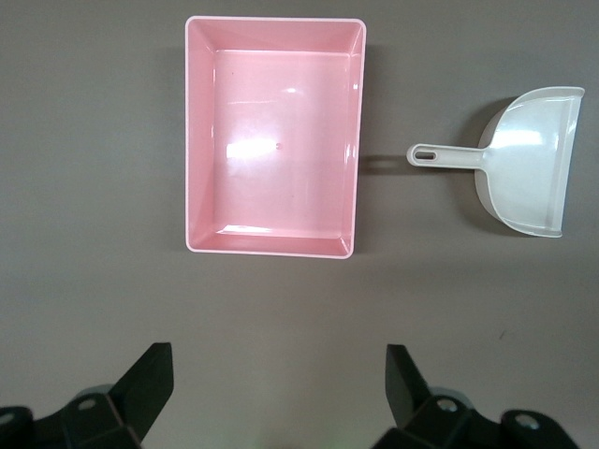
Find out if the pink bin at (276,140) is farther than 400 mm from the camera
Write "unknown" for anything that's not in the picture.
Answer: Yes.
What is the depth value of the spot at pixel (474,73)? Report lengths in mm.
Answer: 574 mm.
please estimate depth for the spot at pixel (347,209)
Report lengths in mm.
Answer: 561 mm.
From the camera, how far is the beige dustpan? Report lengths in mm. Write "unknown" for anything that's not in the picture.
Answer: 585 mm.
